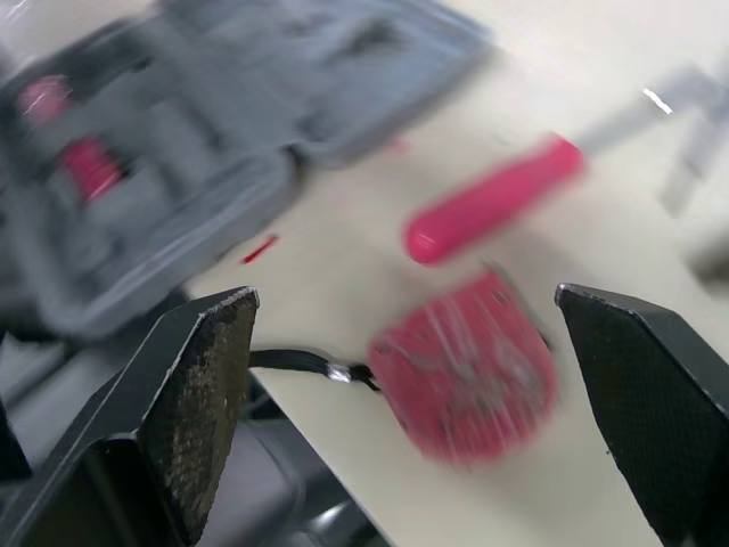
From where the picture was taken, the spot at pixel (327, 153) is about 206 millimeters away.
From where the picture was taken, the spot at pixel (301, 423) is about 157 millimeters away.
From where the picture was taken, the spot at pixel (234, 182) is about 211 millimeters away.
From where the picture was taken, the spot at pixel (295, 406) is about 161 millimeters away.
From where the picture was taken, the spot at pixel (680, 294) is about 165 millimeters away.
From where the picture was taken, the spot at pixel (95, 294) is about 177 millimeters away.
As the crow flies, the spot at pixel (680, 294) to the spot at pixel (29, 179) is 299 millimeters.
